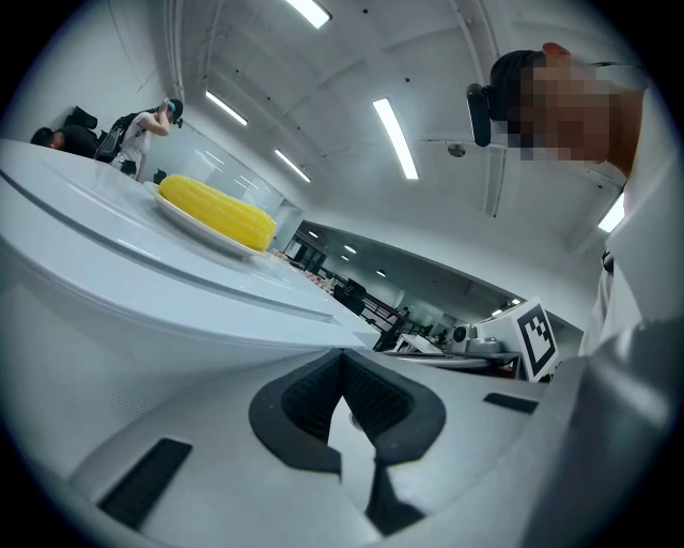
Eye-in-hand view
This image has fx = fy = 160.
The image puts the spot at pixel (356,143) at a depth of 298 cm.
Relative to the camera, the spot at pixel (395,294) sits at a depth of 441 cm.
A straight line from the spot at pixel (461,206) to the spot at pixel (356,143) would be 253 cm long.
As the crow flies, the spot at pixel (358,243) to the spot at pixel (216,242) is 511 cm.
A string stretched from the spot at pixel (408,267) to the spot at pixel (478,224) would measure 225 cm.
From the viewpoint of this photo, the spot at pixel (408,267) is 442 cm away.
The range offset of the spot at pixel (358,243) beyond the spot at pixel (461,206) is 252 cm.
